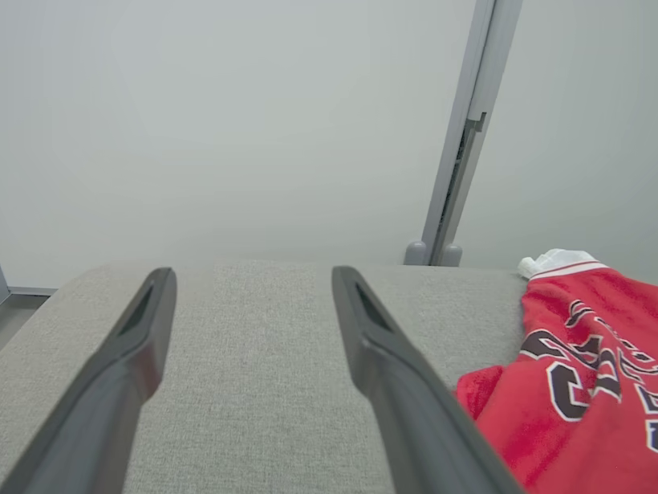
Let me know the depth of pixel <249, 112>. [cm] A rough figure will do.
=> Roughly 69 centimeters.
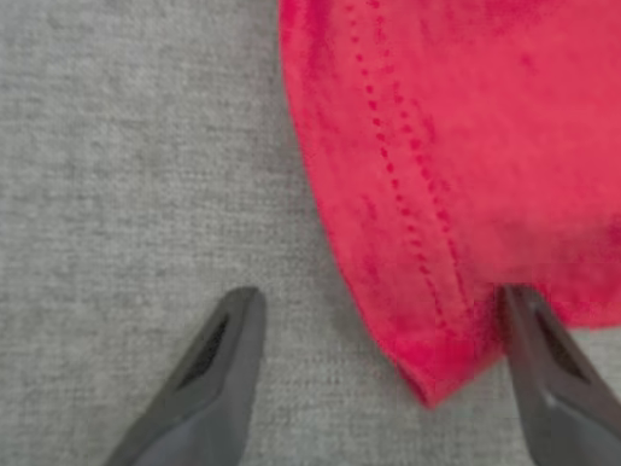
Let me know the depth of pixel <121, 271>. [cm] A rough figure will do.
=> Roughly 10 centimeters.
